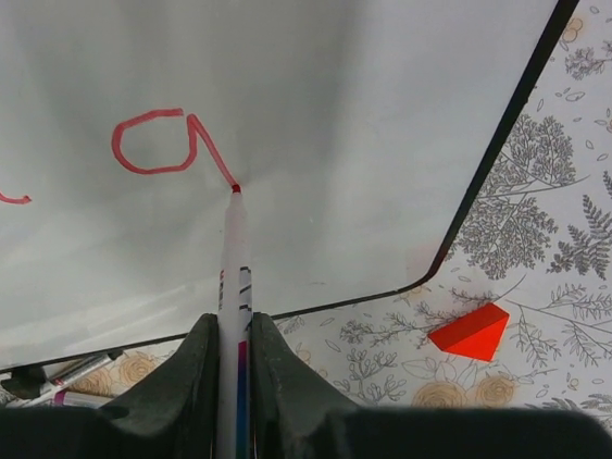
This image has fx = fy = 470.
**Sweeping sideways from the photo's centre, which direction gets you to the wooden block @ (467, 337) before you hit the edge, right or left?**
right

**Moving the wooden block @ (467, 337) the greatest distance sideways to touch a side border, which border, left or right, would it touch?**
left

